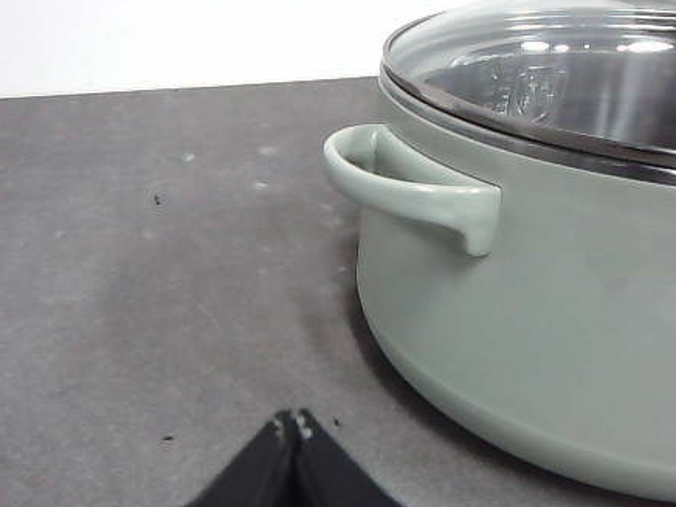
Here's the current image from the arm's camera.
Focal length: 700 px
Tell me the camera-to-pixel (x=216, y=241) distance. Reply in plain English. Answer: It's about 45.1 cm away.
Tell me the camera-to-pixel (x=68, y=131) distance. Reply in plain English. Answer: It's about 63.6 cm away.
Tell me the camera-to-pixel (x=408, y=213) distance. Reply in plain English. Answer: It's about 23.1 cm away.
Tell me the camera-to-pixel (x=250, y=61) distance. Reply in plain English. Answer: It's about 76.1 cm away.
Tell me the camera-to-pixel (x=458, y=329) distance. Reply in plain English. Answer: It's about 26.1 cm away.
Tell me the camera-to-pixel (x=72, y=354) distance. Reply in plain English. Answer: It's about 34.4 cm away.
